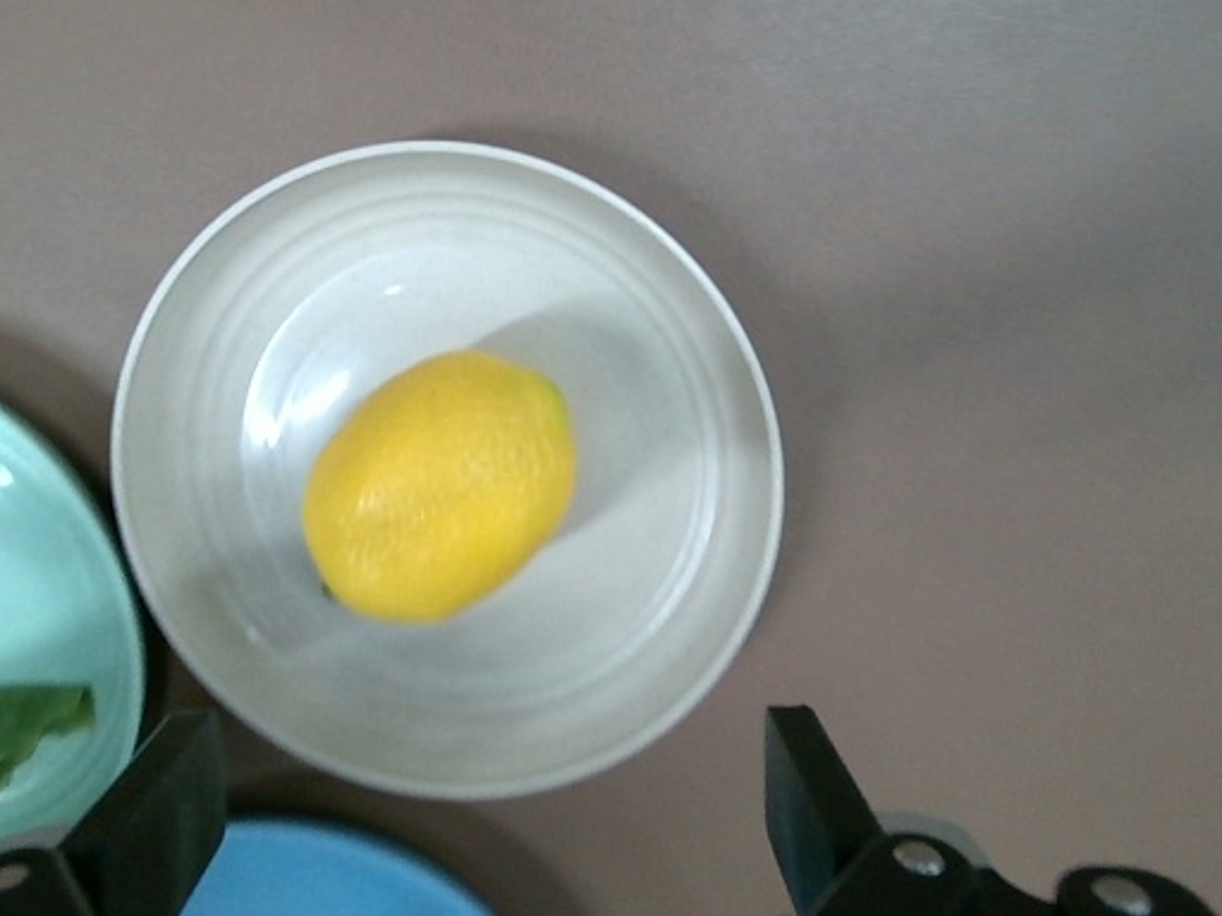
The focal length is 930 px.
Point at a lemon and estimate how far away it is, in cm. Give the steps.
Pixel: (445, 477)
Edges: (333, 593), (547, 378)
Apparent size = √((547 − 333)² + (593 − 378)²) = 303 px
Physical size ≈ 7.9 cm
Depth = focal length × physical size / apparent size = 930 × 7.9 / 303 = 24.2 cm
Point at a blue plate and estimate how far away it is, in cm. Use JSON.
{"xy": [288, 888], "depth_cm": 31.0}
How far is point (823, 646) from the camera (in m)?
0.287
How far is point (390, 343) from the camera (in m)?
0.280
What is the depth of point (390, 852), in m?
0.295
